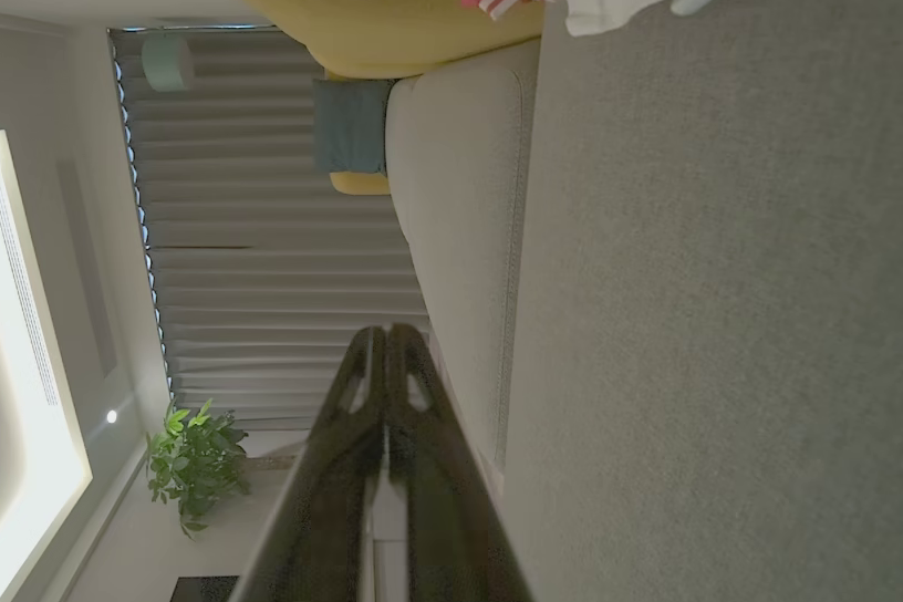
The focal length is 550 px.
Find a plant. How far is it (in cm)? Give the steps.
Position in the image: (197, 453)
Opposite edges: (152, 499), (235, 429)
Apparent span = sqrt((235 - 152)^2 + (499 - 429)^2) = 109 px
Physical span: about 74.1 cm
Depth = focal length * physical span / apparent span = 550 * 74.1 / 109 = 373.9 cm
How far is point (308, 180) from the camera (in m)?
3.767
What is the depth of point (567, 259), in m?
0.306
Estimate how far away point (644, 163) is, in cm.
22.1
